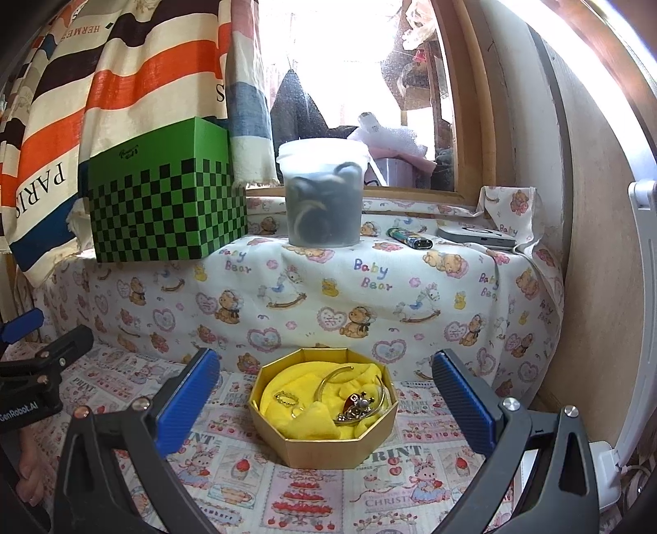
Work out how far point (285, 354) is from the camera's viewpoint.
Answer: 253 mm
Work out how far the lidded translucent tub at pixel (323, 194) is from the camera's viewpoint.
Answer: 221 mm
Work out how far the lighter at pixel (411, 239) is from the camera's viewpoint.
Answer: 240 mm
